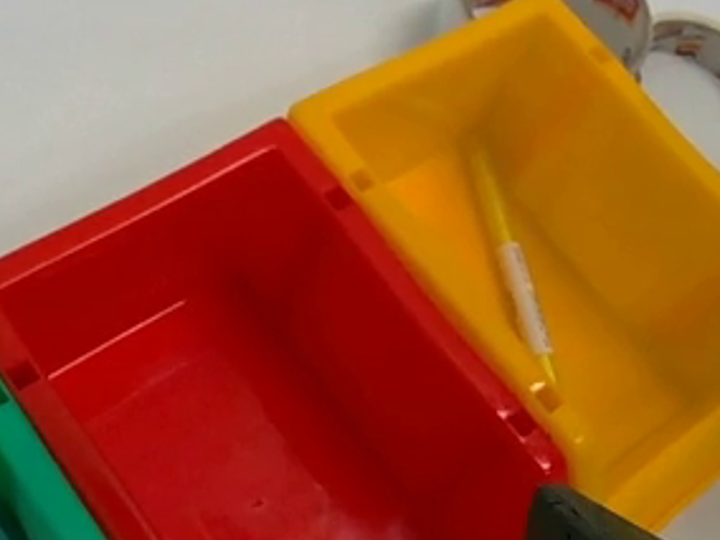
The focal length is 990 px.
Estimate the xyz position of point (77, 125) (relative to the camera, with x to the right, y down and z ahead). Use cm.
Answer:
(-11.1, -5.6, 39.1)

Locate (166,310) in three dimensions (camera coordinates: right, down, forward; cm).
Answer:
(-7.1, 1.5, 35.7)

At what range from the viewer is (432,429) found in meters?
0.32

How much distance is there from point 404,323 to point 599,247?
12.1 cm

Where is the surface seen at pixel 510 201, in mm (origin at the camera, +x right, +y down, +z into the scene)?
(61, -27, 420)

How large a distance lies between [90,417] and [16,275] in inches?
3.12

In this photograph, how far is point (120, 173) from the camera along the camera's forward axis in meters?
0.39

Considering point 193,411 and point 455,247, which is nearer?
point 193,411

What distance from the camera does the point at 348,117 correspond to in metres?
0.34

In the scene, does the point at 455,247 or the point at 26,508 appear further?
the point at 455,247

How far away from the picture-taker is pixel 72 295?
0.30m

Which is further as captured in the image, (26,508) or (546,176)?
(546,176)

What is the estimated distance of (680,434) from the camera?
346mm

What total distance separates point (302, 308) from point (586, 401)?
4.70 inches

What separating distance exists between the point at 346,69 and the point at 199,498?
200 mm

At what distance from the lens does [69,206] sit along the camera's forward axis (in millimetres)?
373

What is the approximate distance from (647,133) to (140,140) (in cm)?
18.9

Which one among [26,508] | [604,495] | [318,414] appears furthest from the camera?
[318,414]

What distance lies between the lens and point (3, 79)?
1.286 feet

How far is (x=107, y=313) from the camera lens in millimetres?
327

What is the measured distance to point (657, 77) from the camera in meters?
0.48

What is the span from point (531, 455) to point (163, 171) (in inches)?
7.37

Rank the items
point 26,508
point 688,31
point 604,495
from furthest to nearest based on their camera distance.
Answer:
point 688,31, point 604,495, point 26,508
